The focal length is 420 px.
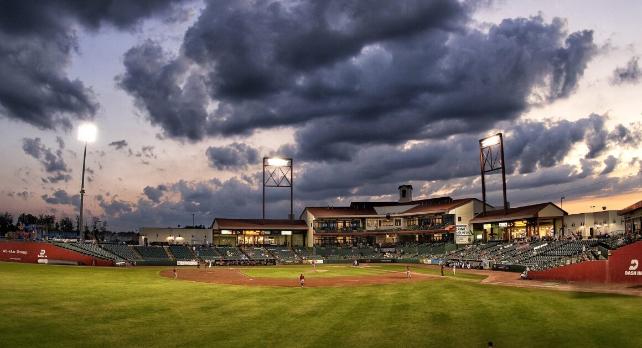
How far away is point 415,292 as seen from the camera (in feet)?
122

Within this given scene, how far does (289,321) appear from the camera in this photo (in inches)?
945

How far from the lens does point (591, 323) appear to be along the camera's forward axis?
22.7 m

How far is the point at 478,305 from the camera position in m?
29.5

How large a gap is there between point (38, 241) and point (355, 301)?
174 feet

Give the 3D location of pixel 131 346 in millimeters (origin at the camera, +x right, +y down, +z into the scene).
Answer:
(-8402, 7666, 18406)

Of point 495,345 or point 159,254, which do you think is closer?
point 495,345

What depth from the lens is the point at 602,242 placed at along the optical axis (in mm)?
48281

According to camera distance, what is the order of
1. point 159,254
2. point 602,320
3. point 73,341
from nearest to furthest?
point 73,341, point 602,320, point 159,254

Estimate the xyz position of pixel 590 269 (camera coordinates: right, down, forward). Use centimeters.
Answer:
(2559, 913, 3947)

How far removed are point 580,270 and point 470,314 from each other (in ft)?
68.8

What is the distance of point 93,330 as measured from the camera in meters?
20.7

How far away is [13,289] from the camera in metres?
30.2

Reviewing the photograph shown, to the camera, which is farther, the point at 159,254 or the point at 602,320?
the point at 159,254

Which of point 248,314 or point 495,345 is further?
point 248,314

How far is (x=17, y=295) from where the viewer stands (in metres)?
27.8

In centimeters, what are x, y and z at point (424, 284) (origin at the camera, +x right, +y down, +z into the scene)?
(1101, 1178, 4431)

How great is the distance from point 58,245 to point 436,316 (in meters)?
57.6

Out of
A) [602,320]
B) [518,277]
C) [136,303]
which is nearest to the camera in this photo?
[602,320]

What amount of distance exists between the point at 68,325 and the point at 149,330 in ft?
13.5

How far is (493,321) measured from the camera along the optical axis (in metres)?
24.1

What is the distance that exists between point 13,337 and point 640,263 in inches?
1766

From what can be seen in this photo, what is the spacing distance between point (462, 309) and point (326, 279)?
24.5m
